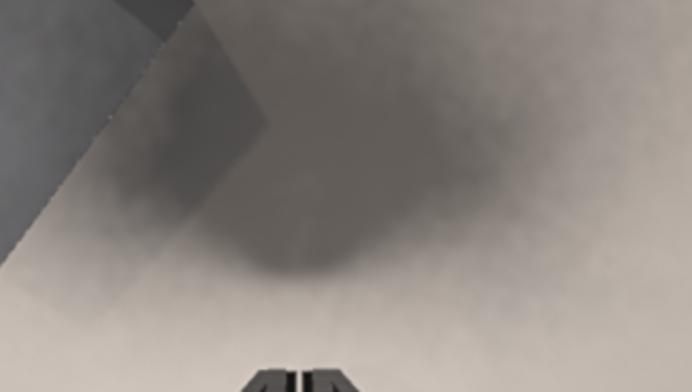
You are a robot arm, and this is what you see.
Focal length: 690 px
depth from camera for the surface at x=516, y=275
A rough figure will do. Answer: Close to 15 centimetres.
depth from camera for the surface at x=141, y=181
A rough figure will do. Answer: Close to 14 centimetres.
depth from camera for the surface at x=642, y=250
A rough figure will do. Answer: Close to 15 centimetres.
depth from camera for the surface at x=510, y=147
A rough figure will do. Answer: Close to 14 centimetres.
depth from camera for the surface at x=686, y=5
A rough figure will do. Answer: Close to 13 centimetres.
